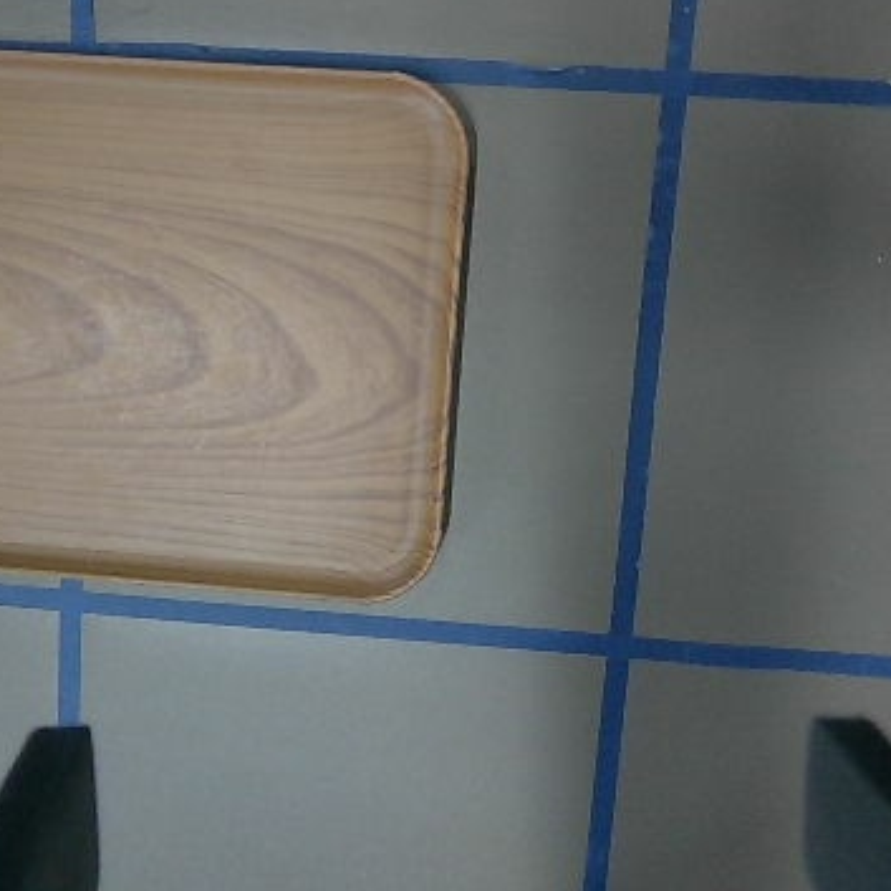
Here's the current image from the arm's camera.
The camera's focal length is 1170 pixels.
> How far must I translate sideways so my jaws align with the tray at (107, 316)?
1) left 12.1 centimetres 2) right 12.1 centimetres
1) left 12.1 centimetres
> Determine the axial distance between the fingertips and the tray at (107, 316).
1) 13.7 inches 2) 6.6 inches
1) 13.7 inches
